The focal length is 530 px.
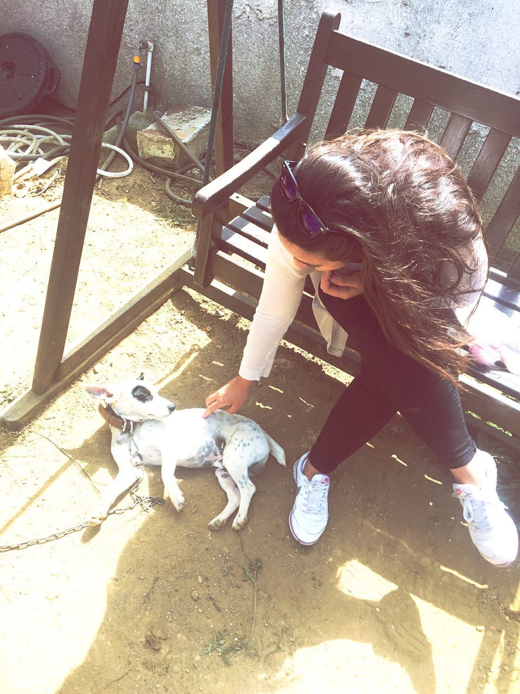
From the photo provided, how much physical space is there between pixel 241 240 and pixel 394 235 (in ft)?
3.84

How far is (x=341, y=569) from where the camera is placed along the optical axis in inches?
78.7

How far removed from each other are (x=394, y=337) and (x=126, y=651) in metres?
1.31

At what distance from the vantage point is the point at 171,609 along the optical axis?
5.94 ft

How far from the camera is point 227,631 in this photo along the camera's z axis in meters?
1.79

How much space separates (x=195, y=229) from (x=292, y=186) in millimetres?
2129

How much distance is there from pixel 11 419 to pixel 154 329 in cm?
84

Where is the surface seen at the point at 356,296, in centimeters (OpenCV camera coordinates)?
(31, -16, 171)

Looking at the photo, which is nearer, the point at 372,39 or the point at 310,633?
the point at 310,633

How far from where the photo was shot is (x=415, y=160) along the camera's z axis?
1.38 meters

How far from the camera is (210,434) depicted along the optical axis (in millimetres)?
2117

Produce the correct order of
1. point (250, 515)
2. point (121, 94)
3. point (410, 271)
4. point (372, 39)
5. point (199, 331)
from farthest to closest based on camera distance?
point (121, 94) > point (372, 39) > point (199, 331) > point (250, 515) > point (410, 271)

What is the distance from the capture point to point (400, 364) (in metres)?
1.65

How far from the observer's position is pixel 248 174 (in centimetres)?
207

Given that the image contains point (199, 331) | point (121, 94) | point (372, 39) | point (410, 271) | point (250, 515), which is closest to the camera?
point (410, 271)

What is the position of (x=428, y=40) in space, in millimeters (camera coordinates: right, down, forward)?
(1044, -1892, 3264)

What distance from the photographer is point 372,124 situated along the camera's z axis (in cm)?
228

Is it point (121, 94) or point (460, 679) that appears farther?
point (121, 94)

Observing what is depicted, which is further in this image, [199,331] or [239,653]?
[199,331]

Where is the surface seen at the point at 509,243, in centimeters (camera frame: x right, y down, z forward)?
(171, -71, 361)

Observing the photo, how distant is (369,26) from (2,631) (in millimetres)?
3693

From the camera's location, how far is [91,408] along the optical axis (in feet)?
7.68

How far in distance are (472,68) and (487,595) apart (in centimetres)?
296
